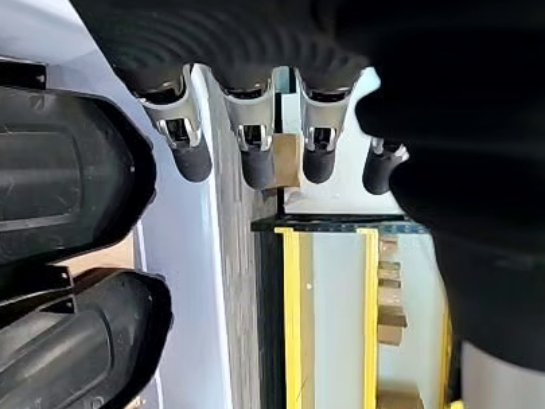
### Which is at less depth: the surface at (98, 354) or the surface at (10, 314)?
the surface at (10, 314)

### What's the 3D distance the surface at (42, 108) to the surface at (218, 346) in m?
roughly 0.251 metres

### Depth check: which is nearer the camera, the surface at (42, 108) or the surface at (218, 346)?
the surface at (42, 108)

### Could you figure out which of the surface at (189, 163) and the surface at (154, 129) is farther away?
the surface at (154, 129)

